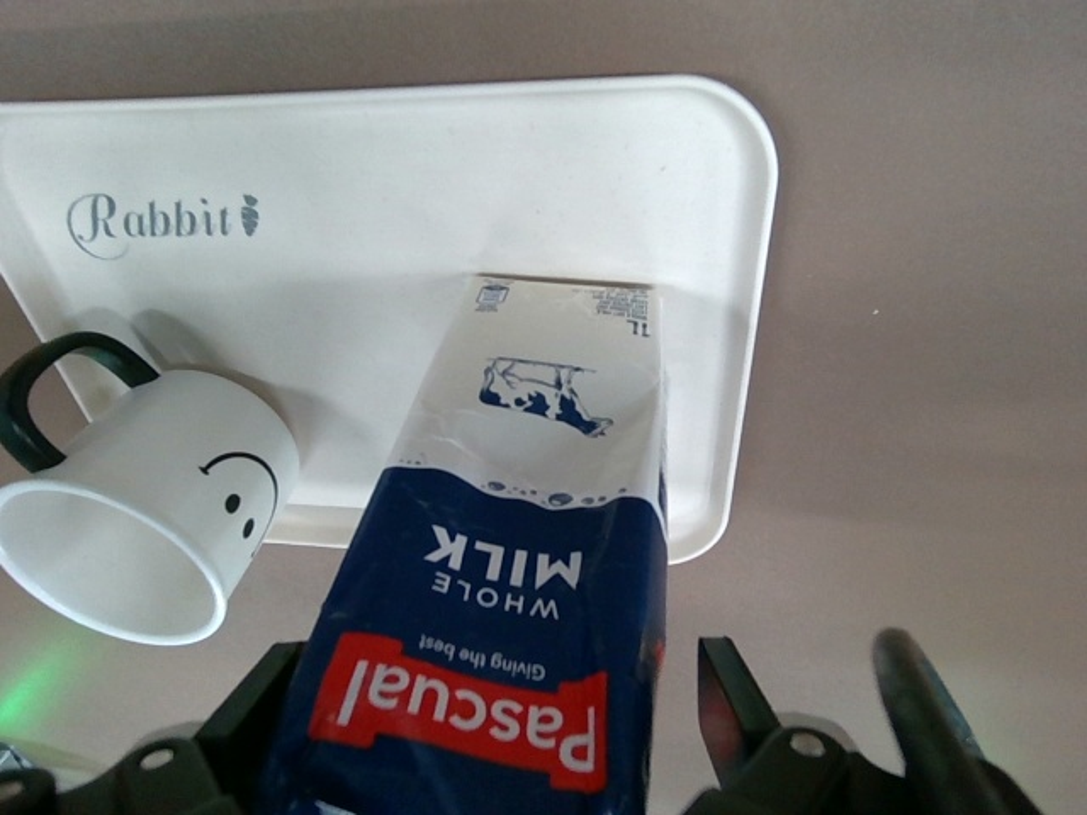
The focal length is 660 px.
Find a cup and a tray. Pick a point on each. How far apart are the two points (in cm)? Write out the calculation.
Cup: at (157, 467), depth ≈ 24.6 cm
Tray: at (289, 241), depth ≈ 25.7 cm
Difference in the image plane ≈ 9.9 cm
Depth difference = 25.7 − 24.6 = 1.1 cm
Straight-line distance = √(difference in the image plane² + depth difference²) = √(9.9² + 1.1²) = 10.0 cm
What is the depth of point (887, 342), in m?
0.252
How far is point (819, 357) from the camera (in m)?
0.260
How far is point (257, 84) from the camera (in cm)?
22.6
